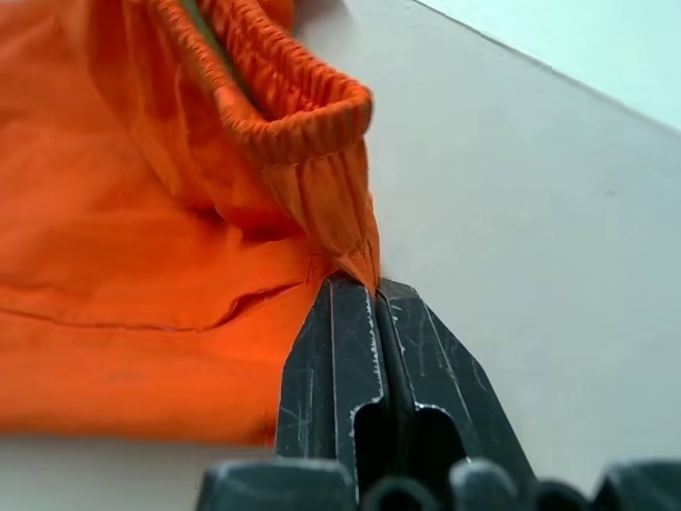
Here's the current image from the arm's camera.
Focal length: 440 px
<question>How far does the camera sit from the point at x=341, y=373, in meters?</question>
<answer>0.060 meters</answer>
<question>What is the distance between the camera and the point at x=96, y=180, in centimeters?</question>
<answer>16.8 centimeters</answer>
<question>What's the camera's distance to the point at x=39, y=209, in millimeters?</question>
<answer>160 millimeters</answer>
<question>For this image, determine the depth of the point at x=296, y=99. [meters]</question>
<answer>0.089 meters</answer>
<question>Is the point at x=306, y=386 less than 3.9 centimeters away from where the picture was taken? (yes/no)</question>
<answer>No</answer>
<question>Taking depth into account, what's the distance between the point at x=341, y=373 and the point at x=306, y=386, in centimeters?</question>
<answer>0.5 centimeters</answer>
